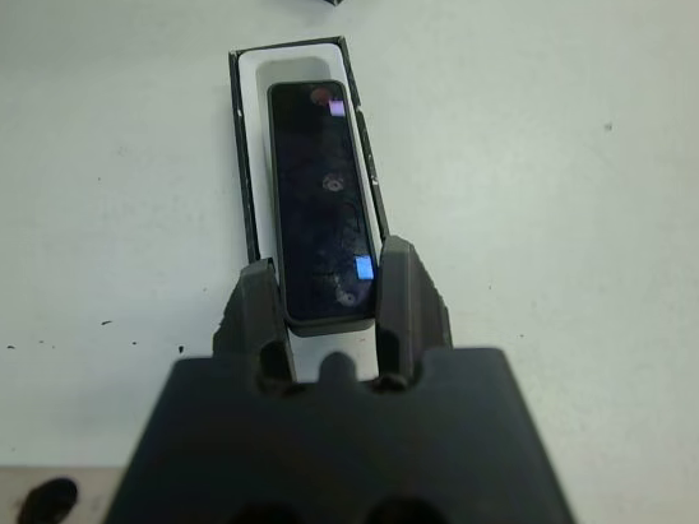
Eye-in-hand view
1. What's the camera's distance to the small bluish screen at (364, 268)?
10.8 cm
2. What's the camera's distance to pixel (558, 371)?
13.4 cm
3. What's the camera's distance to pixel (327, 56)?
15.2 cm
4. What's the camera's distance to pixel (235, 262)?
14.7 cm
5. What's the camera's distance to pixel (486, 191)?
15.7 cm
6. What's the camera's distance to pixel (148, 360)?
13.5 cm
